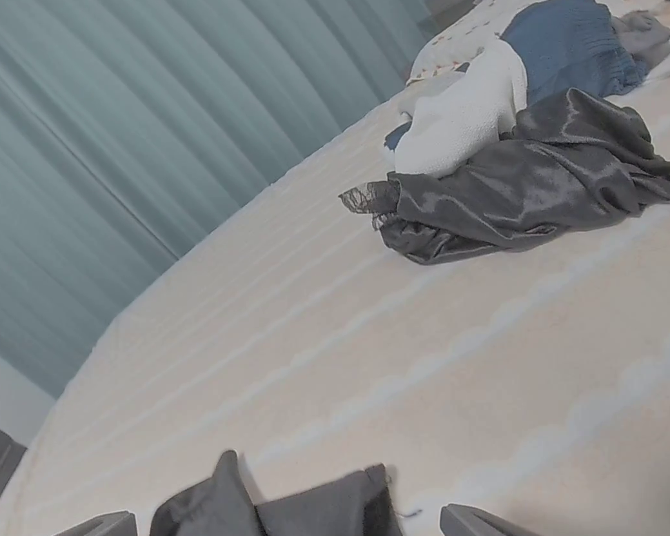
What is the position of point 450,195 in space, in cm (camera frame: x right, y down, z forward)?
(8.7, -5.6, 25.6)

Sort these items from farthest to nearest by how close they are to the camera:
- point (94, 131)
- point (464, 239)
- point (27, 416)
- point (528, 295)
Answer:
1. point (27, 416)
2. point (94, 131)
3. point (464, 239)
4. point (528, 295)

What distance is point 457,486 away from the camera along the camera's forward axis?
129 millimetres

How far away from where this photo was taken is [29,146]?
1262 mm

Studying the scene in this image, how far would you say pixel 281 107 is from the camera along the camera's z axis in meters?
1.453

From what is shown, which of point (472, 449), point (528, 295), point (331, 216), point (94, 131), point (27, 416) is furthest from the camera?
point (27, 416)

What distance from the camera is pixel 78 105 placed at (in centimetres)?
127.1

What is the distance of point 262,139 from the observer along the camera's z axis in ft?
4.893

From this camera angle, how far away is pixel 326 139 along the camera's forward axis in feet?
5.041

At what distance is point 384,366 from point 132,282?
182.2cm

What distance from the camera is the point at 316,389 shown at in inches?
9.14

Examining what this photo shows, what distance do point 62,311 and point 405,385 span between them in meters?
2.218

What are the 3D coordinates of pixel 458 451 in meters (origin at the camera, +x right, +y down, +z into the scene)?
(0.063, 0.084, 0.143)

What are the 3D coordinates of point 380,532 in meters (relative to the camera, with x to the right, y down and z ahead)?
(0.026, 0.118, 0.123)

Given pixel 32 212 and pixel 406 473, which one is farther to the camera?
pixel 32 212

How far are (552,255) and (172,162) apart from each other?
1.612 m

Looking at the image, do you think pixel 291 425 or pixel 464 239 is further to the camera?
pixel 464 239

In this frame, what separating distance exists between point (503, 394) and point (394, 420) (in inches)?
2.41

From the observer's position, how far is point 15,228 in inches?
54.35

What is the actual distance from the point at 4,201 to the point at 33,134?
42.4 cm

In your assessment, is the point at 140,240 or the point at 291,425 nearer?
the point at 291,425

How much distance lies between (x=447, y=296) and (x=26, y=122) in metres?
1.999

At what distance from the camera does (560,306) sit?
176mm
